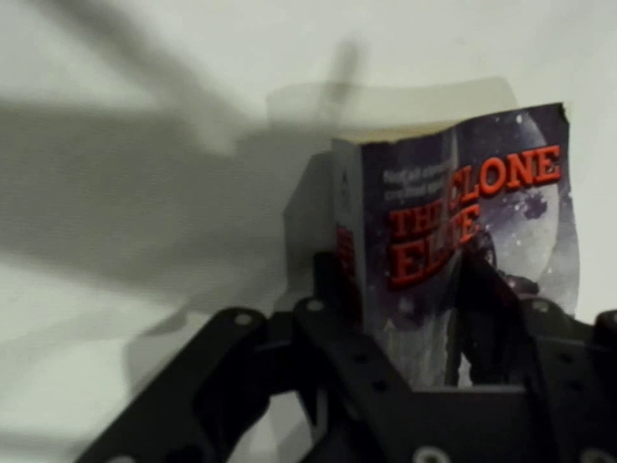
Question: i need the depth for the spot at (511, 127)
Answer: 5.8 in

Question: The book at (511, 173) or the spot at (181, 381), farther from camera?
Answer: the book at (511, 173)

Question: farther from camera: the spot at (588, 69) than the spot at (69, 176)? Answer yes or no.
Answer: yes

Question: Roughly how far is the book at (511, 173) from the spot at (69, 176) in the actual scene?
Answer: 5.1 in

Question: What is the true 3D distance from the spot at (511, 127) to the spot at (404, 307)?
Answer: 2.6 in

Question: Estimate the real-world distance between the spot at (181, 381) and the spot at (381, 336).
Answer: 2.5 in

